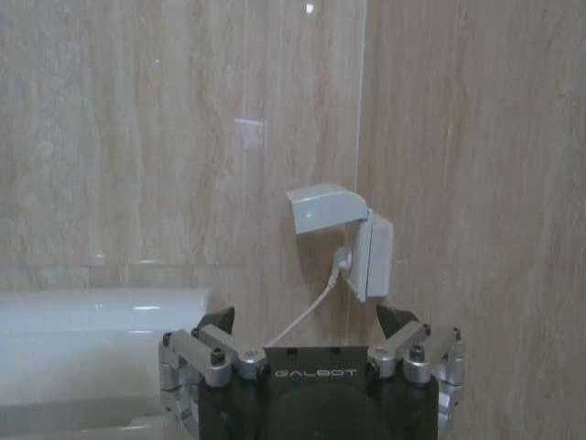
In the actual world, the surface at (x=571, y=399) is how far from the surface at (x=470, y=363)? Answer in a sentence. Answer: The surface at (x=470, y=363) lies at a distance from the surface at (x=571, y=399) of about 7.8 centimetres.
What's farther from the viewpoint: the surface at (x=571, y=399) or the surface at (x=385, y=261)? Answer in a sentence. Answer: Checking the surface at (x=571, y=399) against the surface at (x=385, y=261), the farther from the camera turns out to be the surface at (x=385, y=261).
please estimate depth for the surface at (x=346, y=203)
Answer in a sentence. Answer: The image puts the surface at (x=346, y=203) at a depth of 36.6 centimetres.
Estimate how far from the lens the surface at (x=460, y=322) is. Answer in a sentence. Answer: The surface at (x=460, y=322) has a depth from the camera of 25.8 centimetres.
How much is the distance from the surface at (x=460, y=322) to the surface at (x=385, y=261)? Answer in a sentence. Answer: As the crow flies, the surface at (x=460, y=322) to the surface at (x=385, y=261) is 12.8 centimetres.
